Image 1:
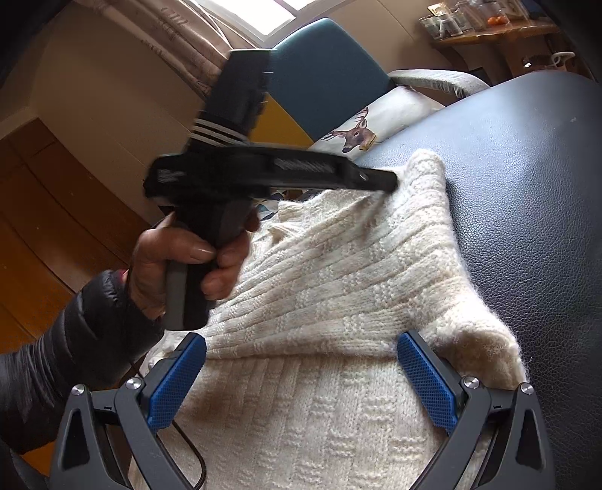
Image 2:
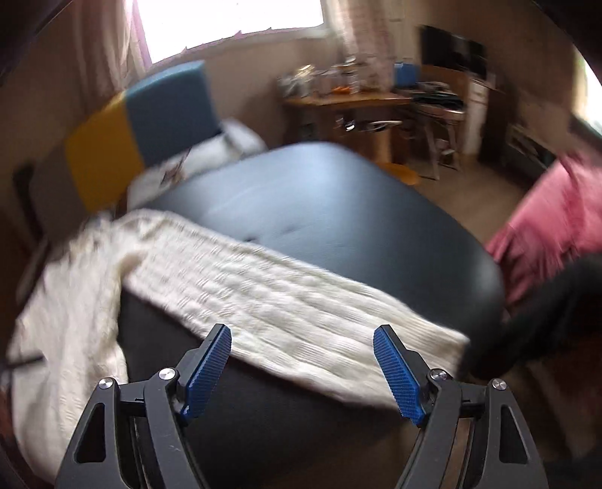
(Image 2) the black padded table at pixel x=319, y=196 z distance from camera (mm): 359
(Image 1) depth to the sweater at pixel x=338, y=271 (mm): 165
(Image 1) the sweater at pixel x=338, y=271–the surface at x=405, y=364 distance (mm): 84
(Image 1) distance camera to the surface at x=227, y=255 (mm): 145
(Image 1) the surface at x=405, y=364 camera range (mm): 95
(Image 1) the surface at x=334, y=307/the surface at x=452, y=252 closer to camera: surface at x=452, y=252
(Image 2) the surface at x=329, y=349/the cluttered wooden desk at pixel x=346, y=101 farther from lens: cluttered wooden desk at pixel x=346, y=101
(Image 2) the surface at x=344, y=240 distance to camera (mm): 286
